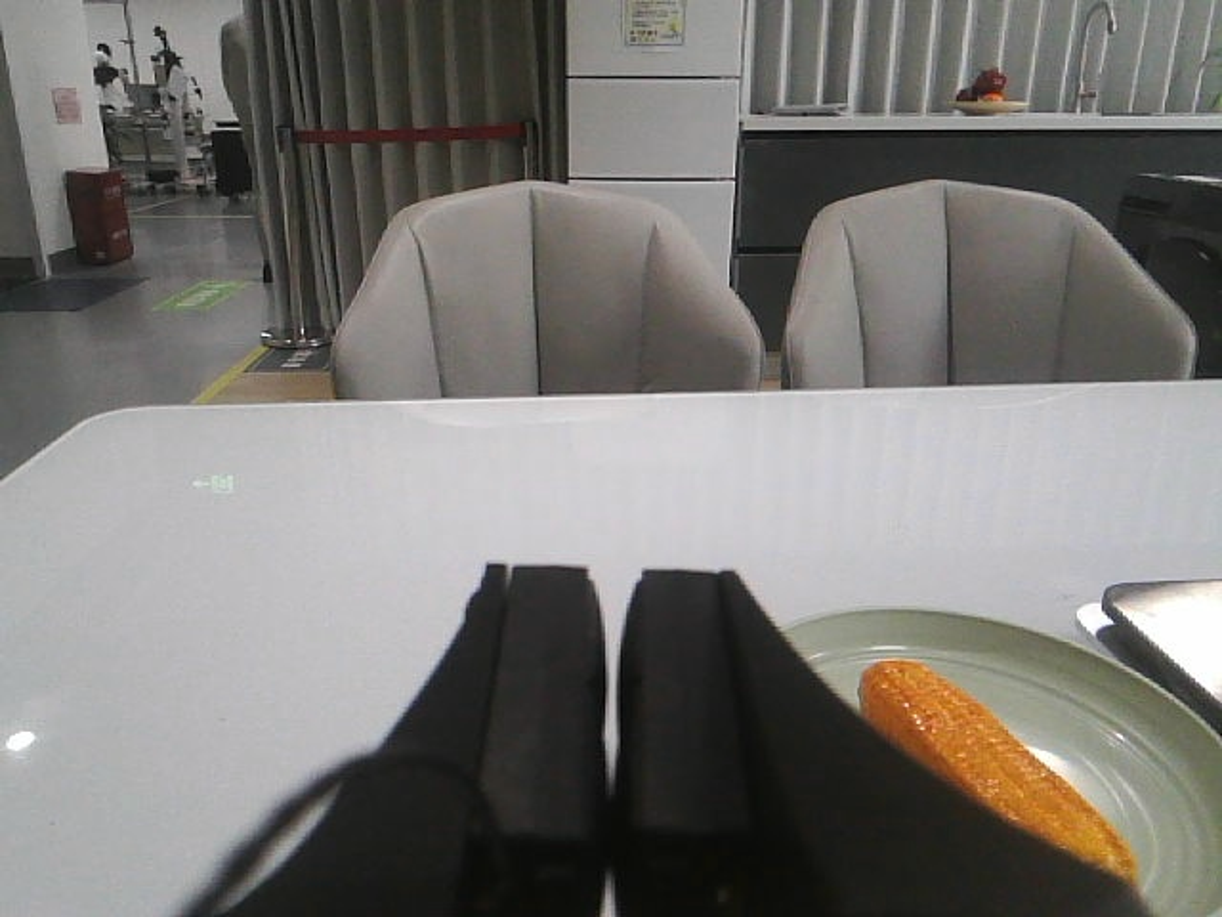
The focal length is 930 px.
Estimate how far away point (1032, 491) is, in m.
0.68
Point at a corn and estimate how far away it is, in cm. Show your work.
Location: (927, 715)
Opposite edges: (863, 674), (1133, 854)
Size in pixels = √((1133 − 863)² + (854 − 674)²) = 324 px
Actual size ≈ 12.1 cm
Depth = focal length × actual size ÷ size in pixels = 930 × 12.1 ÷ 324 = 34.7 cm
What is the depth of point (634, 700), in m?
0.09
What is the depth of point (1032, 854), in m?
0.07
